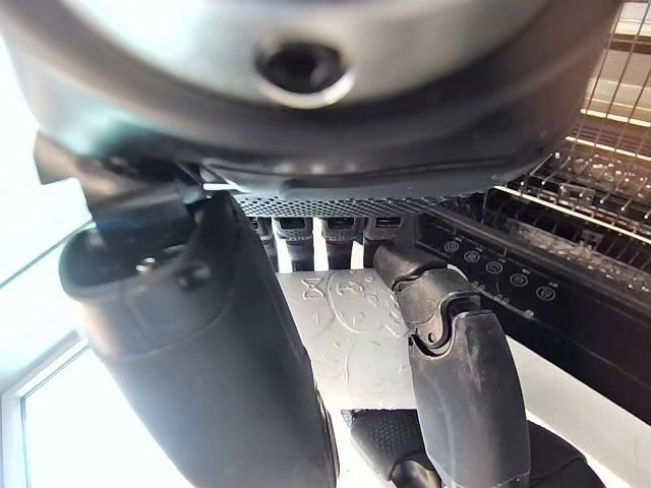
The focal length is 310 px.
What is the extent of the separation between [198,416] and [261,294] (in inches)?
1.06

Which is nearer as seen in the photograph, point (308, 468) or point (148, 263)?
point (148, 263)

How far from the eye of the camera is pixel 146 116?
44mm

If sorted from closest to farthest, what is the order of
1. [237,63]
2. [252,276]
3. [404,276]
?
1. [237,63]
2. [252,276]
3. [404,276]

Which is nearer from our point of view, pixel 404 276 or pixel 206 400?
pixel 206 400

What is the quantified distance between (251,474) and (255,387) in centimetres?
2.4

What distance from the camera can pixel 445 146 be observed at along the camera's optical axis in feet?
0.17

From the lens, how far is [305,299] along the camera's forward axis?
0.11 m

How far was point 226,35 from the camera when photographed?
3.9 cm

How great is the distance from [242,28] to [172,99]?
0.045ft

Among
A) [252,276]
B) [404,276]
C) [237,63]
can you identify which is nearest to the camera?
[237,63]

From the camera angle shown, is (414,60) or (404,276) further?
(404,276)

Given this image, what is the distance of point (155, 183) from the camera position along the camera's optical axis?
5.2 centimetres

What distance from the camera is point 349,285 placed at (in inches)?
4.46

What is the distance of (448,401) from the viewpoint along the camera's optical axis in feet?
0.28

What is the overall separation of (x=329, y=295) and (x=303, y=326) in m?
0.01

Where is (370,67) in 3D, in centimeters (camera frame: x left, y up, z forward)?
(-0.6, 2.6, 4.2)

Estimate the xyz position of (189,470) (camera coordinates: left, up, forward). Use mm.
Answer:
(29, -47, 67)

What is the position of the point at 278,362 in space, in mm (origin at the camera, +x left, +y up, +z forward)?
(10, -24, 68)

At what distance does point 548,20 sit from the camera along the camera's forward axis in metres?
0.04

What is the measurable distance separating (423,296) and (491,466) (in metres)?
0.05

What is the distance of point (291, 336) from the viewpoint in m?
0.07
